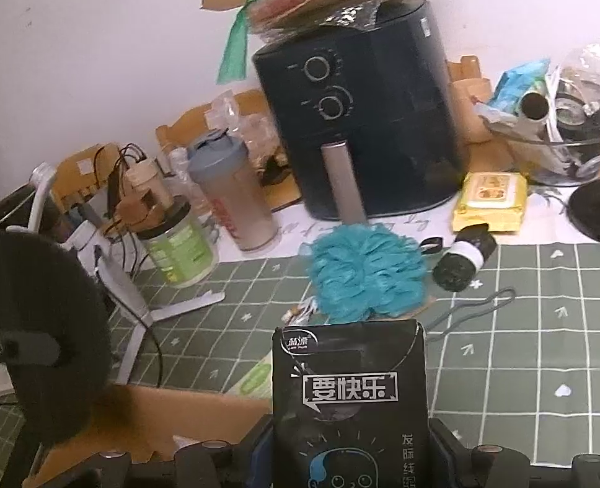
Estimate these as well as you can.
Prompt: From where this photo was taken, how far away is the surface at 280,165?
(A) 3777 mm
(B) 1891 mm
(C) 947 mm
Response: C

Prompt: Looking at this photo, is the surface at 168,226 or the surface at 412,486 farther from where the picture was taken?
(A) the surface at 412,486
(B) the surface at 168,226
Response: B

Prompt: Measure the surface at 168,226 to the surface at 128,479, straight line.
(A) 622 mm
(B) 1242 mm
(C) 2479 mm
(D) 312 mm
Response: A

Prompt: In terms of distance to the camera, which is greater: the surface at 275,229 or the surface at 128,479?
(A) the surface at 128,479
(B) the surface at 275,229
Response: B

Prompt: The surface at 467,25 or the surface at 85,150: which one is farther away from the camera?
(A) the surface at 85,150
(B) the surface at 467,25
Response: A

